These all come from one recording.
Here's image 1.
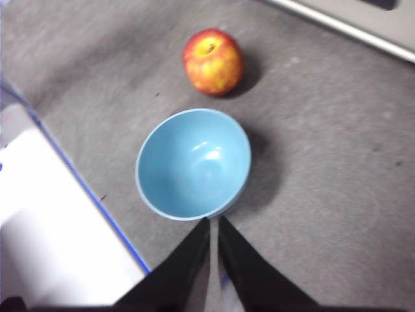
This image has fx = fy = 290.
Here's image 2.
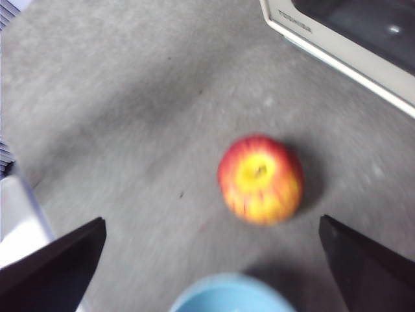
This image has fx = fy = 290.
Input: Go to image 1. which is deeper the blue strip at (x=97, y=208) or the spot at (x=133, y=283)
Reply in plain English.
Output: Of the two, the blue strip at (x=97, y=208) and the spot at (x=133, y=283), the farther is the blue strip at (x=97, y=208).
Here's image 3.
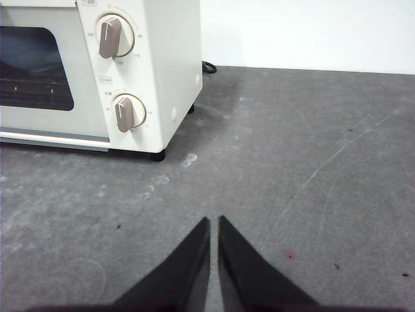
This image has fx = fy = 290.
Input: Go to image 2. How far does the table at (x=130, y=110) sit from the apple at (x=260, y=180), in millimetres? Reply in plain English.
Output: The real-world distance between the apple at (x=260, y=180) and the table at (x=130, y=110) is approximately 221 mm.
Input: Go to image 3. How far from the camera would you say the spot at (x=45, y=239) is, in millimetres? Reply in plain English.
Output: The spot at (x=45, y=239) lies at roughly 265 mm from the camera.
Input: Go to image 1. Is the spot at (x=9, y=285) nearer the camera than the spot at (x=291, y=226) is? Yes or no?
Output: no
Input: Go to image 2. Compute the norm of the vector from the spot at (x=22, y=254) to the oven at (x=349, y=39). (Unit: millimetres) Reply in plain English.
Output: In the real scene, the spot at (x=22, y=254) and the oven at (x=349, y=39) are separated by 424 mm, point to point.
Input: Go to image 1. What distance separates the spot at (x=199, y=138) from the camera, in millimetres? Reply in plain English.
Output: Along the camera's viewing axis, the spot at (x=199, y=138) is 342 mm out.
